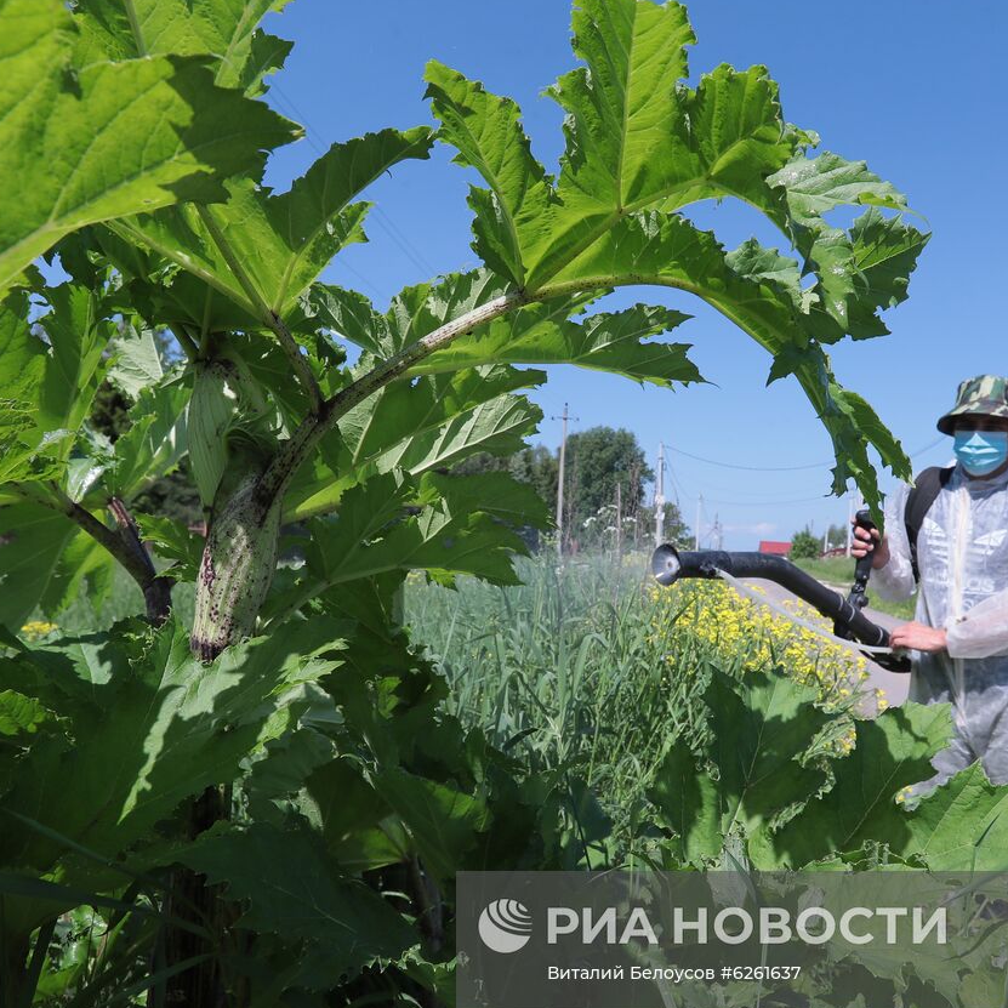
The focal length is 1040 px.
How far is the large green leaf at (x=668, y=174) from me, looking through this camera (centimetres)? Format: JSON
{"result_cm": 118.5}
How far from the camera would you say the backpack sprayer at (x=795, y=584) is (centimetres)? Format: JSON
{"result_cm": 269.1}
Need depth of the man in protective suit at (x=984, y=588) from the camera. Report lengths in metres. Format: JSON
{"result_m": 3.351}
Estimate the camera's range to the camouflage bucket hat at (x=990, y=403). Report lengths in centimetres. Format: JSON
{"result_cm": 340.4}
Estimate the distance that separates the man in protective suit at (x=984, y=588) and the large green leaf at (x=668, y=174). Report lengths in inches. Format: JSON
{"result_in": 103.5}
